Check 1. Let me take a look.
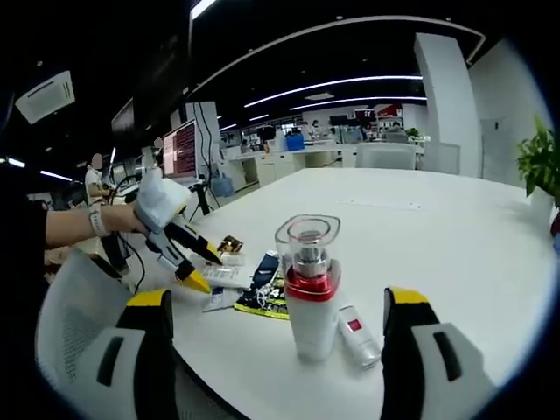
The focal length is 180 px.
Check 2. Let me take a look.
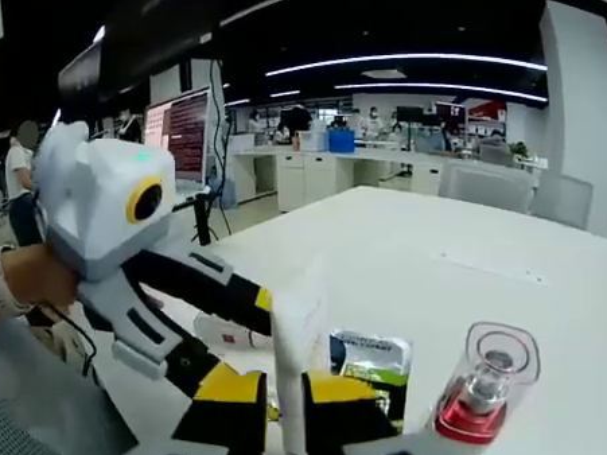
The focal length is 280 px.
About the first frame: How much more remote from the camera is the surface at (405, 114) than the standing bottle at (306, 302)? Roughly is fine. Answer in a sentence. The depth of the surface at (405, 114) exceeds that of the standing bottle at (306, 302) by 378 centimetres.
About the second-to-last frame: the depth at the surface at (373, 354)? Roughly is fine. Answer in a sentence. By my estimate, the surface at (373, 354) is 12 centimetres from the camera.
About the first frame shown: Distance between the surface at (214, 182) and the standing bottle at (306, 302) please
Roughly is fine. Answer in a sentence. Between the surface at (214, 182) and the standing bottle at (306, 302), the distance is 381 centimetres.
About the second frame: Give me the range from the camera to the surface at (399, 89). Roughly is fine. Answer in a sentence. From where the picture was taken, the surface at (399, 89) is about 492 centimetres away.
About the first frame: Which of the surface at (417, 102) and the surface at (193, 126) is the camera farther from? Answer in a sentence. Measured from the camera, the farther of the surface at (417, 102) and the surface at (193, 126) is the surface at (417, 102).
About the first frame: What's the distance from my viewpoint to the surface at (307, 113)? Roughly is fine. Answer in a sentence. Along the camera's viewing axis, the surface at (307, 113) is 514 centimetres out.
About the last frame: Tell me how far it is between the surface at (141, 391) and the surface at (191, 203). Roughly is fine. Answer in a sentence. A straight line from the surface at (141, 391) to the surface at (191, 203) would be 41 centimetres long.
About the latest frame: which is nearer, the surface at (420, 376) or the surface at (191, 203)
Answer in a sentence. Between the surface at (420, 376) and the surface at (191, 203), the one closer to the camera is the surface at (420, 376).
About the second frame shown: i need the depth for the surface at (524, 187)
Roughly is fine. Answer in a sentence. The surface at (524, 187) is at a depth of 97 centimetres.
